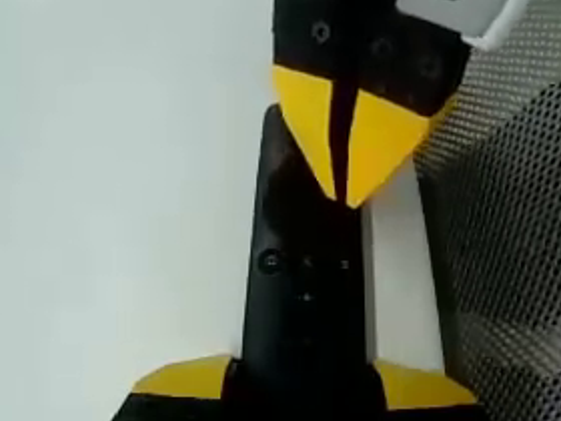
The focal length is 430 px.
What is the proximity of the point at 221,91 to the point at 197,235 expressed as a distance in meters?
0.073

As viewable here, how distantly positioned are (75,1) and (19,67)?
66mm

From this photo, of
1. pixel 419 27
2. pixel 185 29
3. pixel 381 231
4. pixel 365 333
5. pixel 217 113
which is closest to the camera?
pixel 419 27

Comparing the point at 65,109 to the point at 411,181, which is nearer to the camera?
the point at 411,181

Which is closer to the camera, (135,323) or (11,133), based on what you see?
(135,323)

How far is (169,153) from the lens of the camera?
17.7 centimetres

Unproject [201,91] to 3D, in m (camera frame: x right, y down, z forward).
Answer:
(-0.038, -0.056, 0.193)

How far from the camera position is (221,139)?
0.179 m

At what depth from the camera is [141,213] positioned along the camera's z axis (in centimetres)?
16.5

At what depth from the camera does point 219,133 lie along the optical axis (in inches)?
7.13

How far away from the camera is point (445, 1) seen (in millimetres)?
82

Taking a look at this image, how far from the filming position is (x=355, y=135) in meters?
0.121

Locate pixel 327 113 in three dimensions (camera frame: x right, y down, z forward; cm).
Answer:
(1.4, -2.8, 12.2)

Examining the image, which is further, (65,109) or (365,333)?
(65,109)

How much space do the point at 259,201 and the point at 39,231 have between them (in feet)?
0.323

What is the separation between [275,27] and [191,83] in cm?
9.0

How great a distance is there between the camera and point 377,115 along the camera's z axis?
0.370 feet

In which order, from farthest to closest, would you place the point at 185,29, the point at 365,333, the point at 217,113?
1. the point at 185,29
2. the point at 217,113
3. the point at 365,333

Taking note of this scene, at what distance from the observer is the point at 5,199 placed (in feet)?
0.557

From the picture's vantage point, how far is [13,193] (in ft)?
0.562

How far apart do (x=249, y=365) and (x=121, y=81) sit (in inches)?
6.17

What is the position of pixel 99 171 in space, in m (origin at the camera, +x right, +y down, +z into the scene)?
(-0.080, -0.015, 0.175)

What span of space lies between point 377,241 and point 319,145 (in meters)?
0.045
